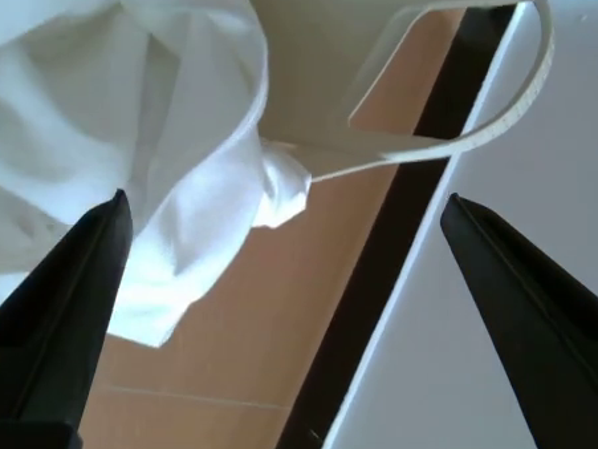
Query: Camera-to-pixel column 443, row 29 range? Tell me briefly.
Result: 82.0 centimetres from the camera.
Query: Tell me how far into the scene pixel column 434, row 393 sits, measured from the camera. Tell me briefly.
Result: 64.7 centimetres from the camera.
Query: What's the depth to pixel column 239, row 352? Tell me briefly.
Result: Approximately 70.6 centimetres.
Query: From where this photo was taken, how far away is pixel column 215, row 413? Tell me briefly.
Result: The camera is 70.4 centimetres from pixel column 215, row 413.
